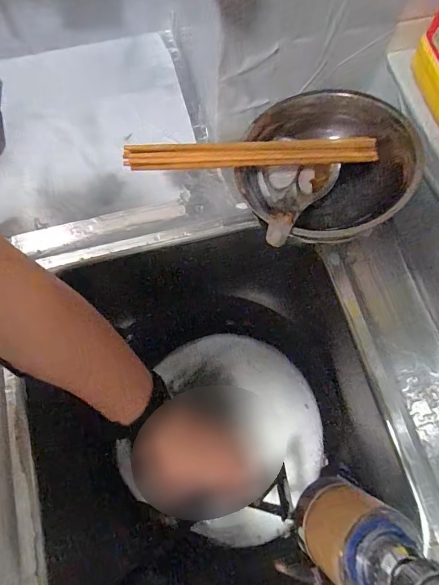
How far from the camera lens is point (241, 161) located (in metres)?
0.410

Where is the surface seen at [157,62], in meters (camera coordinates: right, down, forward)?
(-0.090, -0.334, 0.564)

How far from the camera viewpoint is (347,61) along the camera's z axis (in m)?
0.410

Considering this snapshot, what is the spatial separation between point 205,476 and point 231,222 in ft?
0.965

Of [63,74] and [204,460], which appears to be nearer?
[204,460]

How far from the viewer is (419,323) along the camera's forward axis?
1.452ft

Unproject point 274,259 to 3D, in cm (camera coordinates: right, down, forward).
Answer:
(7.1, -4.2, 50.0)

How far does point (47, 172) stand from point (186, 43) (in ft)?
0.898

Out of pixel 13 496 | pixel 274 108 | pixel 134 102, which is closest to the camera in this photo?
pixel 13 496

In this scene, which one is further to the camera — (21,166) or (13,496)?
(21,166)

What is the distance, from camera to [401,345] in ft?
1.460

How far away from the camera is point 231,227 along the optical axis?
0.485 metres

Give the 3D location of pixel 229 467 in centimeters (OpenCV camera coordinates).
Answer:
(1.1, 18.9, 42.0)

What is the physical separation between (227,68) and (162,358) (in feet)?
1.251

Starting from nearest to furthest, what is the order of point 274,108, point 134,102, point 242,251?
point 274,108, point 242,251, point 134,102

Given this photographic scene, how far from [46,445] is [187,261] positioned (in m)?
0.265

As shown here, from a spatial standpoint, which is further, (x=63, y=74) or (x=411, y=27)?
(x=63, y=74)

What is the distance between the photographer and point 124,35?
58.0cm

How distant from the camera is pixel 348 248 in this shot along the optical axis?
461mm

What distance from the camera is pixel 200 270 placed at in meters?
0.515

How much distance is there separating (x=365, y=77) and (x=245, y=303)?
30.4 cm

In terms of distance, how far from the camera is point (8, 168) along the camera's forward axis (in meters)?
0.507

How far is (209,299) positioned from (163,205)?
0.142 metres
